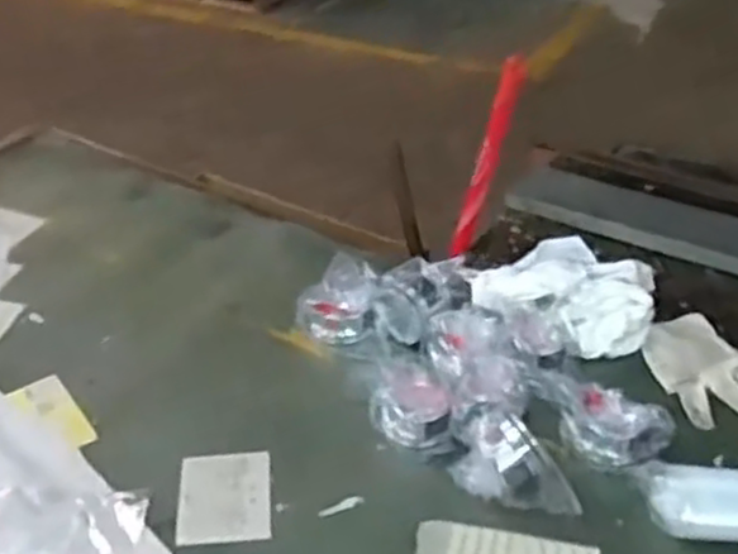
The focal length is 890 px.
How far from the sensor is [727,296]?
1.062 m

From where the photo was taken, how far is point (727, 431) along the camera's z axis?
0.871m

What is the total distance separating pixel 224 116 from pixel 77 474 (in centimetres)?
174.8

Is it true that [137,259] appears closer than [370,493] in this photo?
No

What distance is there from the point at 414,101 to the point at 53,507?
1762 millimetres

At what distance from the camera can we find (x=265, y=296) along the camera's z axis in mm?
1081

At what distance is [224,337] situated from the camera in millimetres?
1017

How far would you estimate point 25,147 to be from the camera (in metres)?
1.350

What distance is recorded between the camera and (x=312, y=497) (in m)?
0.827

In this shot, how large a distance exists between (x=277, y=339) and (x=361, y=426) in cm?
17.1

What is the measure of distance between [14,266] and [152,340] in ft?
0.858

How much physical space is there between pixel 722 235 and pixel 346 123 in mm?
1468

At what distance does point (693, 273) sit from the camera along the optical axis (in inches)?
43.05

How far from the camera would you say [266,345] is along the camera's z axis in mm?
1011

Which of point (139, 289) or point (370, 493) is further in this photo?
point (139, 289)

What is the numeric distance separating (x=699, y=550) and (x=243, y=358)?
49.6 cm

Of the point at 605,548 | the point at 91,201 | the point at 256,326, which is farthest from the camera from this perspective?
the point at 91,201

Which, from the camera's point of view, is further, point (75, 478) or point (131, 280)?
point (131, 280)

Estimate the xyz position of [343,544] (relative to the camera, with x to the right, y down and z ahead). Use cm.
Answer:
(-2.2, 23.4, 78.7)

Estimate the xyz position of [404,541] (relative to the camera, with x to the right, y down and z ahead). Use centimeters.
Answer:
(3.1, 23.2, 79.0)

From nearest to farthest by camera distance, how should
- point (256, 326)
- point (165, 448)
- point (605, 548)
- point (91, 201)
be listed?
point (605, 548) < point (165, 448) < point (256, 326) < point (91, 201)

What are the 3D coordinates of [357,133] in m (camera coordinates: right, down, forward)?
(-0.032, -0.400, 2.450)

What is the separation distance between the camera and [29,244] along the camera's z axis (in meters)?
1.179
